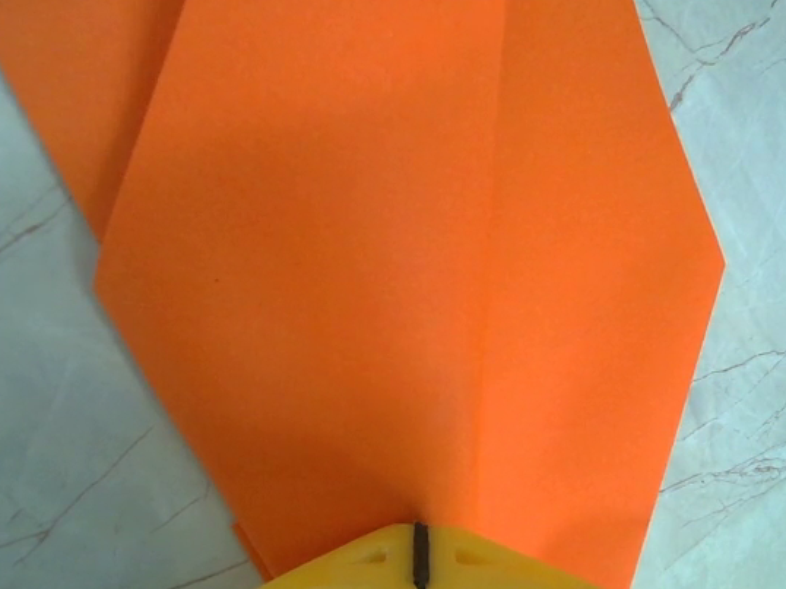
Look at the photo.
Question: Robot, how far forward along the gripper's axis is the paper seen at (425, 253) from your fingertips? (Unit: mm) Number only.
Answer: 15

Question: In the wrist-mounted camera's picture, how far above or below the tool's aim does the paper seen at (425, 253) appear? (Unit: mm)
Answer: up: 47

